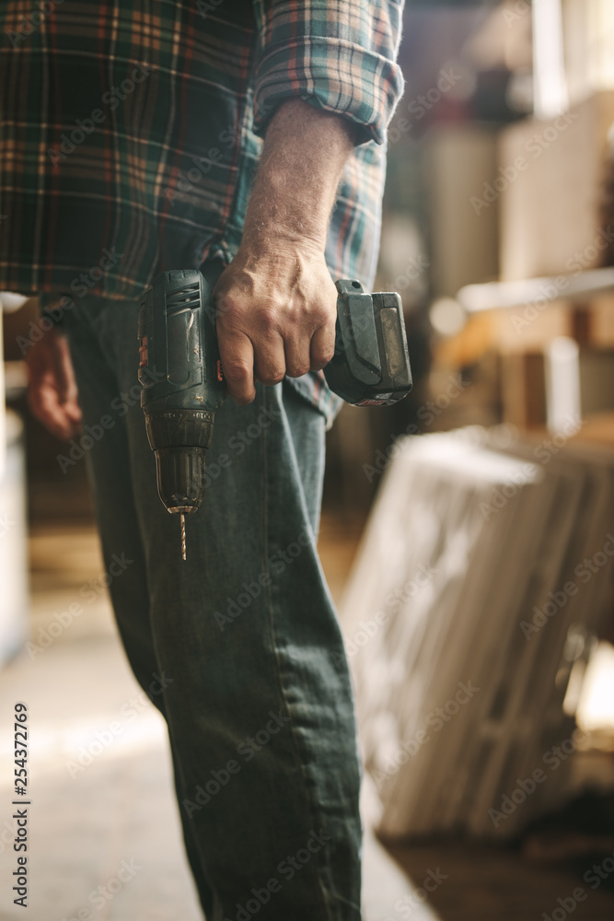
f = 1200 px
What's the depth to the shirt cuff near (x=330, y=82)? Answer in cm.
94.7cm
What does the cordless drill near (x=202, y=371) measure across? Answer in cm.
21.5cm
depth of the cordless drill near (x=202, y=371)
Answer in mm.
939mm
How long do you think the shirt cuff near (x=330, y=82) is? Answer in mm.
117mm
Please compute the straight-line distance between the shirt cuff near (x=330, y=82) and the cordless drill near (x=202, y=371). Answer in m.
0.250m
